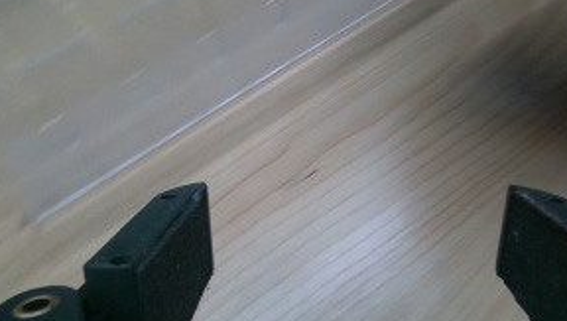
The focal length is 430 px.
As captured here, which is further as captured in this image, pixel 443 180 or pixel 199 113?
pixel 199 113

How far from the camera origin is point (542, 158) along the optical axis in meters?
0.174

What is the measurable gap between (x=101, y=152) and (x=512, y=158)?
18.7cm

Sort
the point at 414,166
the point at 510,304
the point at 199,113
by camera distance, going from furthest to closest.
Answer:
the point at 199,113
the point at 414,166
the point at 510,304

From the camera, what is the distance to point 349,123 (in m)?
0.209

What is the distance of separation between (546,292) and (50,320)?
3.40 inches

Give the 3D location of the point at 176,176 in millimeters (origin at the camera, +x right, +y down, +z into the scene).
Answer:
(-51, 8, 208)

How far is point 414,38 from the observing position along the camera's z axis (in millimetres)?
241

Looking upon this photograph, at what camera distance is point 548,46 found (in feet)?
0.713

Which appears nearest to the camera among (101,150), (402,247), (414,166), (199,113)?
(402,247)

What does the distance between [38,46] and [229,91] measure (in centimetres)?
9.6

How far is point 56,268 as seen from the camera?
0.611ft

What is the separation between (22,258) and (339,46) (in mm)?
192

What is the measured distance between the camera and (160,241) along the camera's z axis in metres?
0.076

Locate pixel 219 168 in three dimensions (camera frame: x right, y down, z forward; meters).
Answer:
(-0.030, 0.004, 0.206)

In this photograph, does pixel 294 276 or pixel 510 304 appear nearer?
pixel 510 304

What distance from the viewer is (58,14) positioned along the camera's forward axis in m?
0.223

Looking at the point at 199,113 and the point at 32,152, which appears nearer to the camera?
the point at 32,152

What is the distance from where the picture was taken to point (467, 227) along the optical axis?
0.527 ft

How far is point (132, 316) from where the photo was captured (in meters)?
0.068

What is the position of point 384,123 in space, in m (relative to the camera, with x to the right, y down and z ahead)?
(0.050, -0.018, 0.205)

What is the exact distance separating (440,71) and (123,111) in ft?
0.517

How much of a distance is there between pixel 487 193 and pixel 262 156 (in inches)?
4.01
